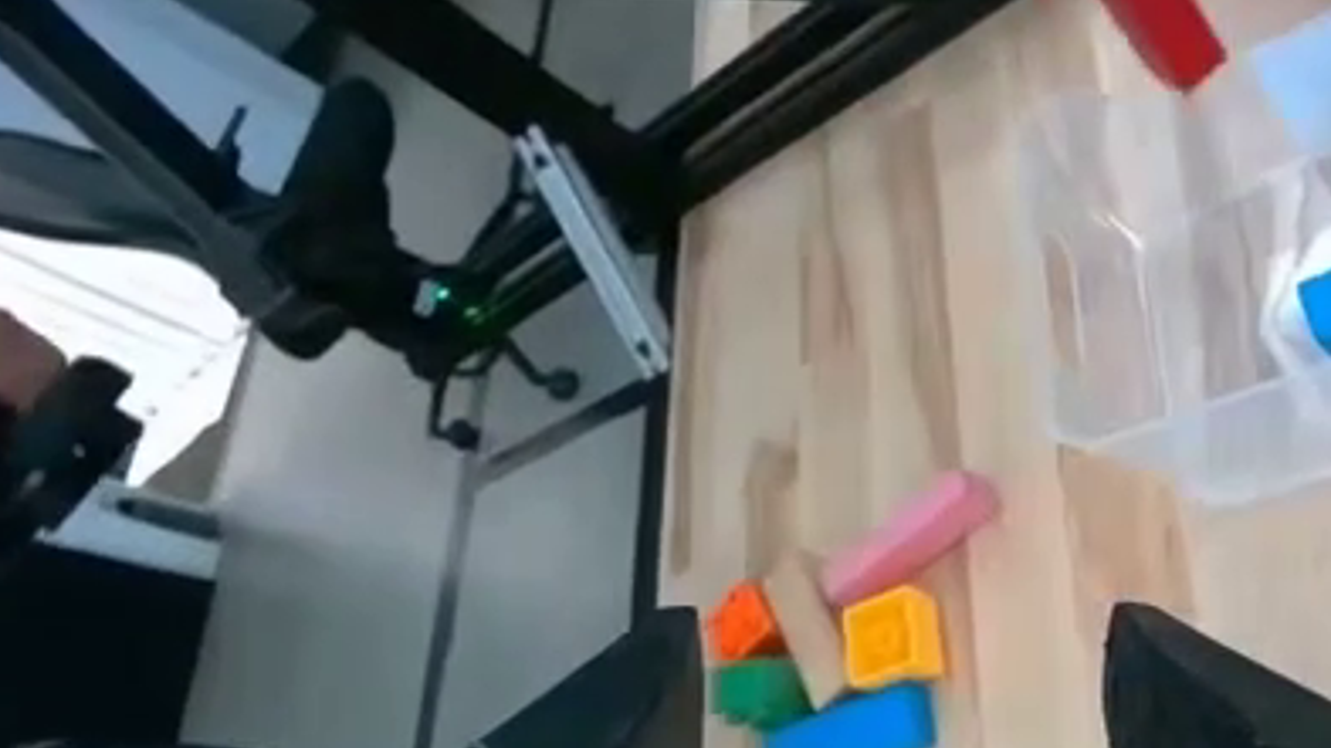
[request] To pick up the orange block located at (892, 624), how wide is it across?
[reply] 3.8 centimetres
